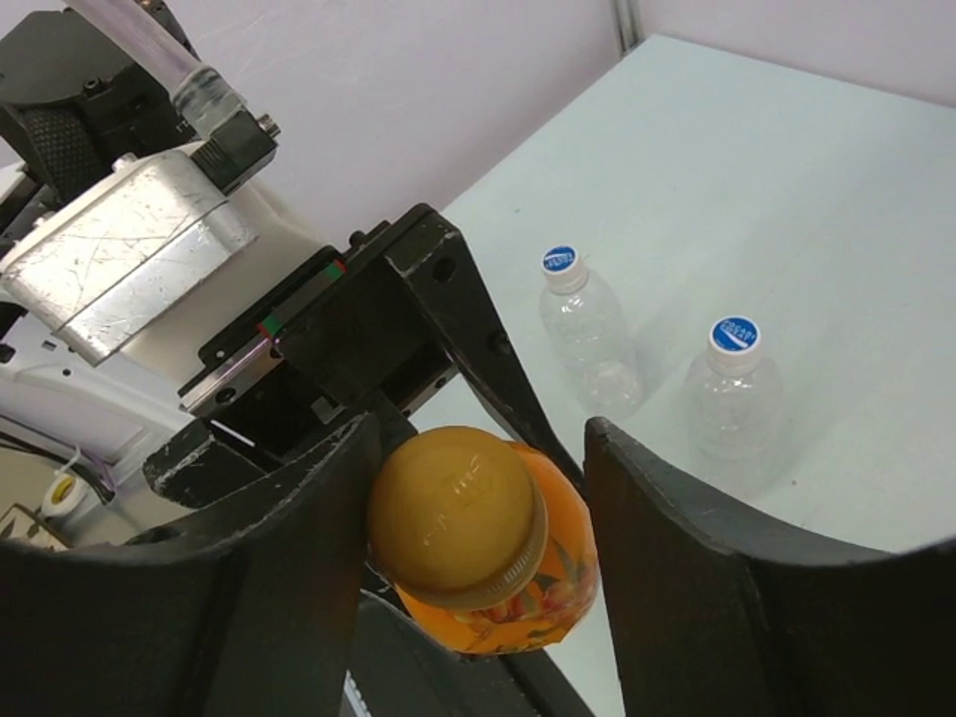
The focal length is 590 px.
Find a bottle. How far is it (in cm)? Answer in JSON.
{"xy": [480, 529], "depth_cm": 12.3}
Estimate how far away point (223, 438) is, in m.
0.160
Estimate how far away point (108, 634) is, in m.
0.048
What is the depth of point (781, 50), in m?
0.747
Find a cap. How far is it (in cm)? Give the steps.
Pixel: (456, 507)
Edges: (458, 427), (458, 608)
Size in the image = 608 - 427 = 181 px
Physical size ≈ 4.0 cm
Depth = focal length · physical size / size in the image = 590 · 4.0 / 181 = 13.0 cm
